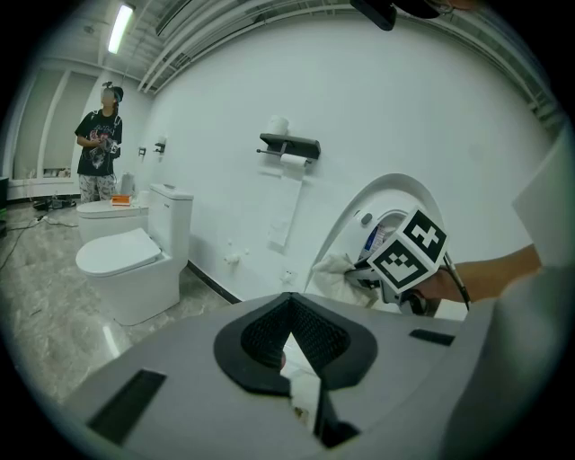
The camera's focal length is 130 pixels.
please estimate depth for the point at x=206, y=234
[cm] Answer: Around 90.2 centimeters
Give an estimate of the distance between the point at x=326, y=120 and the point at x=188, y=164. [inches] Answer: Around 43.8 inches
